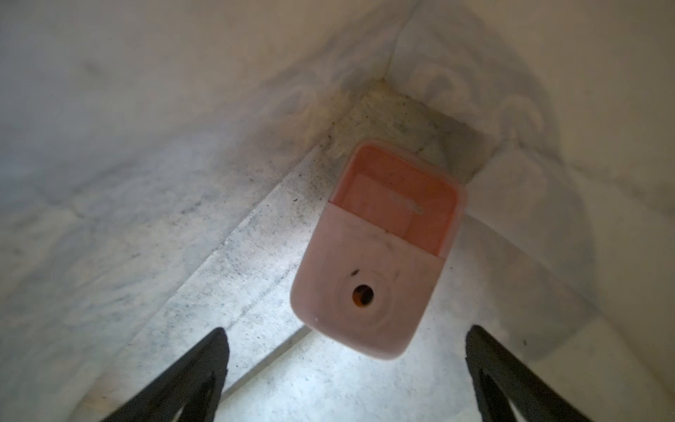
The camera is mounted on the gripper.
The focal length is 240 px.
[request] How far away does the spot at column 176, row 400 sit from the point where this was shot (centimeters)?
[reply] approximately 7.0 cm
[request] Which one is farther, camera-wise: the spot at column 435, row 366 or the spot at column 258, row 351?
[reply] the spot at column 258, row 351
[request] Depth to the spot at column 377, row 360, please. I need it in centimeters.
[reply] approximately 16.8 cm
[request] Depth of the spot at column 394, row 384 from the viewer (centimeters)?
[reply] approximately 16.2 cm
[request] between the spot at column 338, row 371 and the spot at column 475, row 328 which is further from camera
[reply] the spot at column 338, row 371
[request] What's the length of the vector from the spot at column 176, row 400 to the spot at column 258, row 351 (centimeters)?
[reply] approximately 14.2 cm
